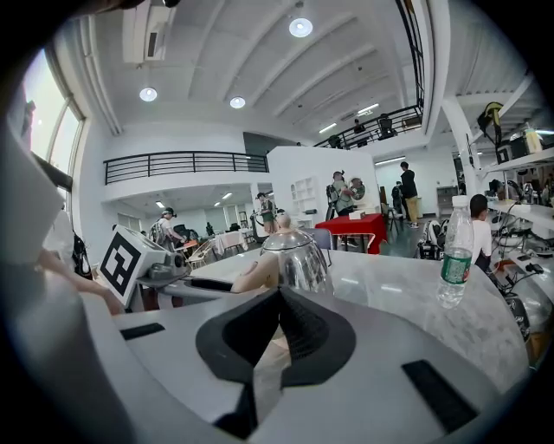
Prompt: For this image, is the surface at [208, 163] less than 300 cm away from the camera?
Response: no

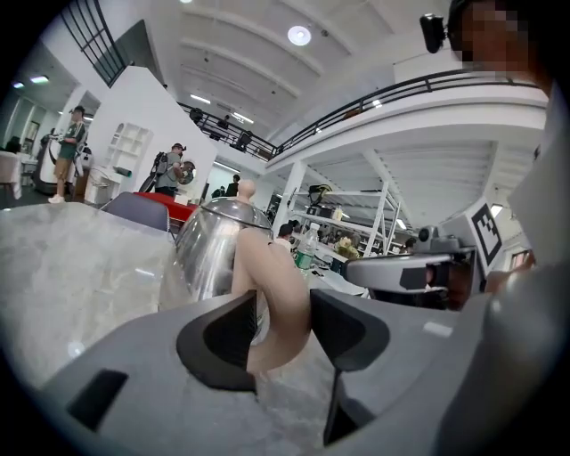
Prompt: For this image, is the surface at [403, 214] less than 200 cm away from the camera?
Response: no

